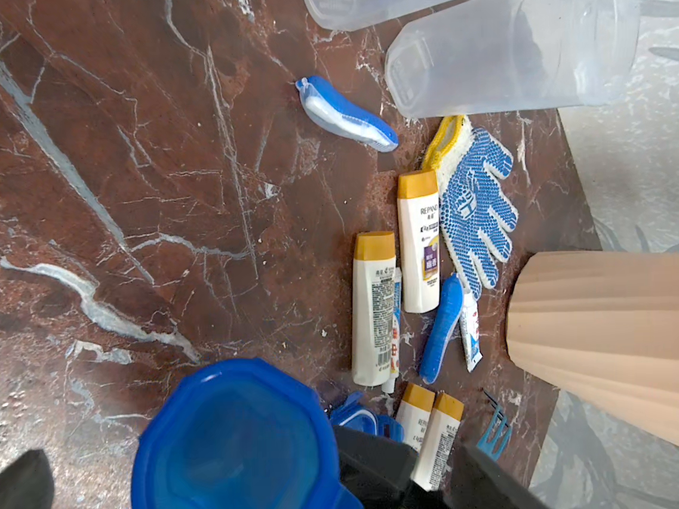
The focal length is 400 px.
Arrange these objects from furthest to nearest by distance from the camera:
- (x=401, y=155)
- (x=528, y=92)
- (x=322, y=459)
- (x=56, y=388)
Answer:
(x=401, y=155)
(x=528, y=92)
(x=56, y=388)
(x=322, y=459)

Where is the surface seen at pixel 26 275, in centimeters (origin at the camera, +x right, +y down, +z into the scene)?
(-15.0, 1.0, 16.6)

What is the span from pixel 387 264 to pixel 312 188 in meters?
0.087

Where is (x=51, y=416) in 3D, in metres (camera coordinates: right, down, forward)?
(-0.149, 0.080, 0.184)

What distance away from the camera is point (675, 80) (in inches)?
22.83

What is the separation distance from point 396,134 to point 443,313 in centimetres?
19.2

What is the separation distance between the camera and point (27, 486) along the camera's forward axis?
7.5cm

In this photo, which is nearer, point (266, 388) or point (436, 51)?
point (266, 388)

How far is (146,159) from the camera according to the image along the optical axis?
0.666 ft

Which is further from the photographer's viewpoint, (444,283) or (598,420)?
(598,420)

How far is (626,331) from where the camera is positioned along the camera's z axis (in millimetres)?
498

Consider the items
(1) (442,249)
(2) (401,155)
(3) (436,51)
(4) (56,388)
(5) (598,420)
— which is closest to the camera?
(4) (56,388)

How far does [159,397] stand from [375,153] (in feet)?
0.800

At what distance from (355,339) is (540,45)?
8.89 inches

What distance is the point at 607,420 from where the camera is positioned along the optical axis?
2.746ft

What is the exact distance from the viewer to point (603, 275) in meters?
0.538

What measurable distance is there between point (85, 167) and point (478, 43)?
26.0 cm

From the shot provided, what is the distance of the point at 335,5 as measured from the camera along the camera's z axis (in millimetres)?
262

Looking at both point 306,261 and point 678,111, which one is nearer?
point 306,261

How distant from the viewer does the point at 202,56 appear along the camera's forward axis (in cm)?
22.0

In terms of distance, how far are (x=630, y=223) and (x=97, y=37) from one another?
90.3 centimetres

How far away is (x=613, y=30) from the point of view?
28.4 cm

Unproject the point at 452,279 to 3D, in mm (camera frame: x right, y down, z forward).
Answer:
(111, 24, 455)
